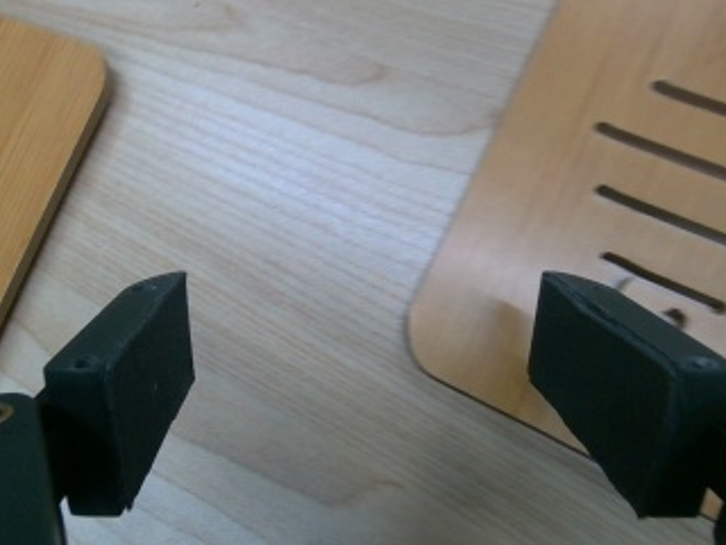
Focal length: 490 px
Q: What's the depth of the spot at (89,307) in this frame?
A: 13.5 cm
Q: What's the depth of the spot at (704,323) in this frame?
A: 12.1 cm
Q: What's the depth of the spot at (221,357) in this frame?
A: 13.0 cm
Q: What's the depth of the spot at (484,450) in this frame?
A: 12.0 cm
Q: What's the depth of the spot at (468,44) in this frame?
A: 13.7 cm
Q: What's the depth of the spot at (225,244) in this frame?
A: 13.5 cm
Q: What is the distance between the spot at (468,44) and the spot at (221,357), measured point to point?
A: 10.8 cm
